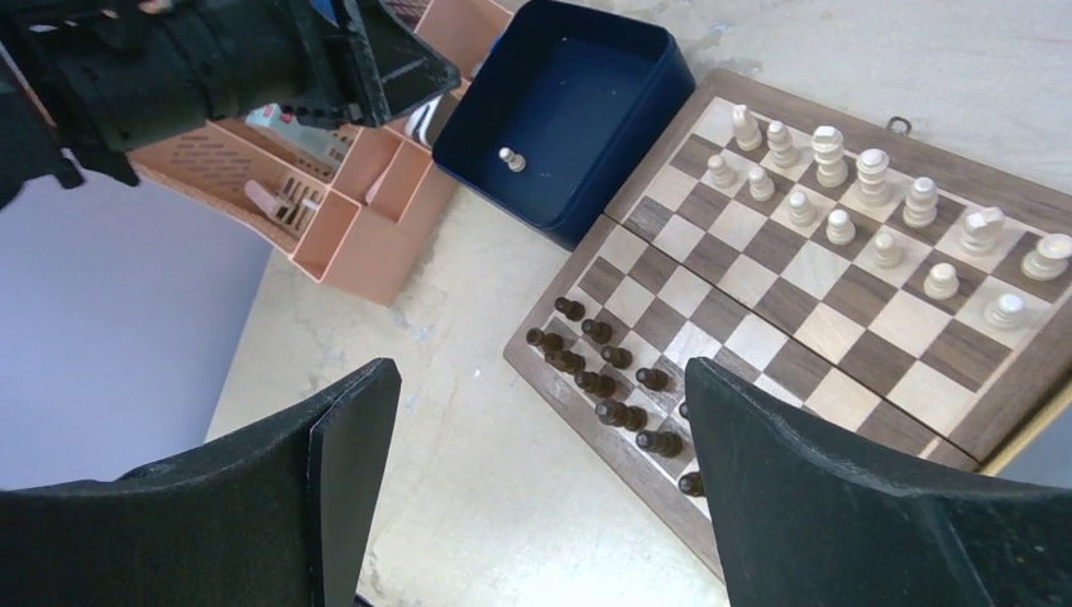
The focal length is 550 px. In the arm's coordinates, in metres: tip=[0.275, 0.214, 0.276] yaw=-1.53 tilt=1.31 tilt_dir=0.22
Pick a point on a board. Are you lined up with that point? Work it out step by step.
Board: at (716, 283)
Going straight down, the gripper lands at: (750, 452)
Gap right in the image ≈ -0.008 m
Gap up in the image ≈ 0.113 m
Image right, in the arm's axes = (cos(yaw), sin(yaw)) = (cos(-1.53), sin(-1.53)) = (0.041, -0.999)
Image up, in the arm's axes = (-sin(yaw), cos(yaw)) = (0.999, 0.041)
Move = gap right × image right + gap up × image up = -0.008 × (0.041, -0.999) + 0.113 × (0.999, 0.041) = (0.113, 0.013) m
Target = tip + move = (0.275, 0.214) + (0.113, 0.013) = (0.388, 0.227) m
Length of the move = √(0.113² + 0.013²) = 0.114 m
Lined up (within 0.02 m)? 0.114 ≥ 0.02, so no
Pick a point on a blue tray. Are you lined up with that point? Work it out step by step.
Blue tray: at (582, 87)
Going straight down, the gripper lands at: (750, 452)
Gap right in the image ≈ -0.115 m
Gap up in the image ≈ 0.347 m
Image right, in the arm's axes = (cos(yaw), sin(yaw)) = (cos(-1.53), sin(-1.53)) = (0.041, -0.999)
Image up, in the arm's axes = (-sin(yaw), cos(yaw)) = (0.999, 0.041)
Move = gap right × image right + gap up × image up = -0.115 × (0.041, -0.999) + 0.347 × (0.999, 0.041) = (0.342, 0.129) m
Target = tip + move = (0.275, 0.214) + (0.342, 0.129) = (0.617, 0.343) m
Length of the move = √(0.342² + 0.129²) = 0.366 m
Lined up (within 0.02 m)? 0.366 ≥ 0.02, so no
